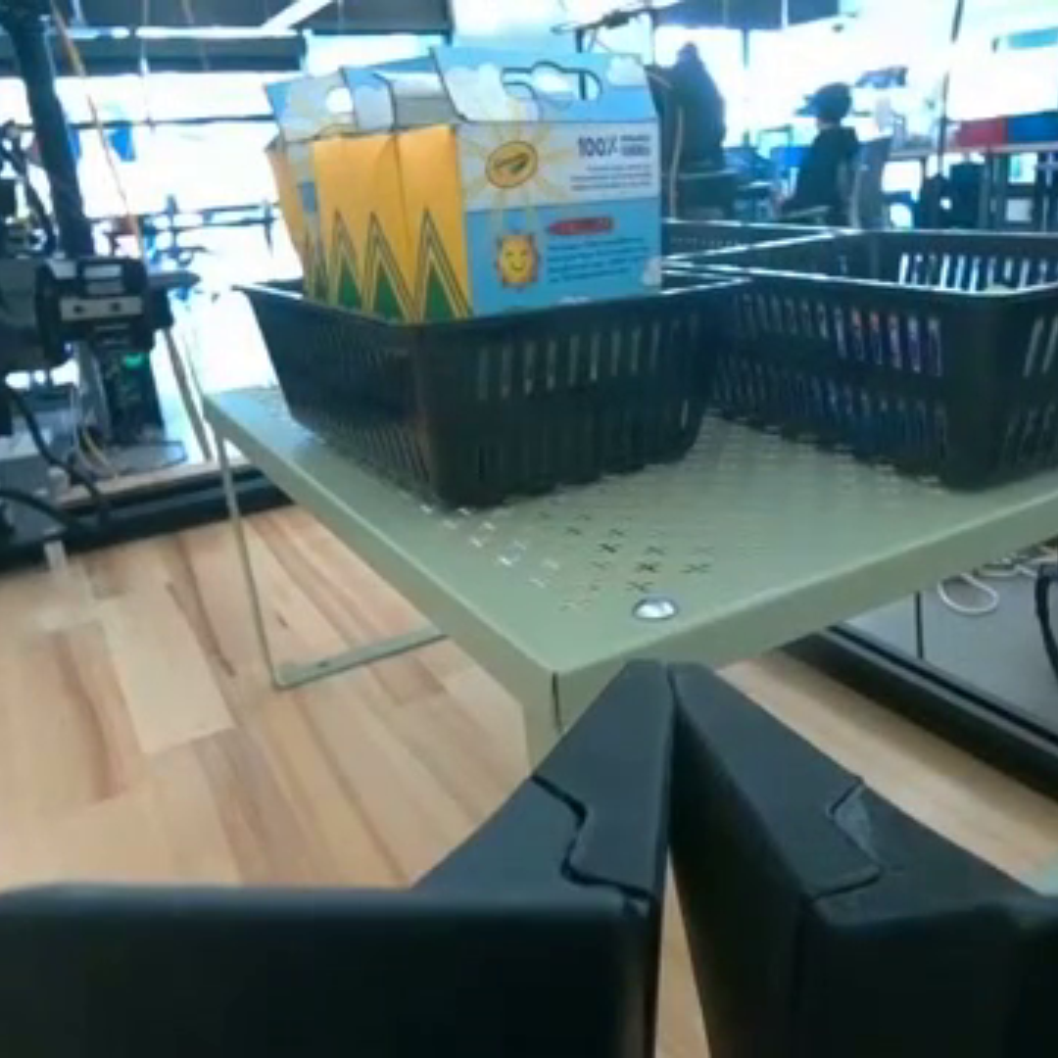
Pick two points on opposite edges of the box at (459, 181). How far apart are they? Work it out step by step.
Physical size: about 10.9 cm
Edge pixels: (305, 199), (655, 160)
Size in pixels = sqrt((655 - 305)^2 + (199 - 160)^2) = 352 px
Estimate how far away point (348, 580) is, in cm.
60.6
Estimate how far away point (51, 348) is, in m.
0.514
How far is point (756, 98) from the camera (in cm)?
358.9
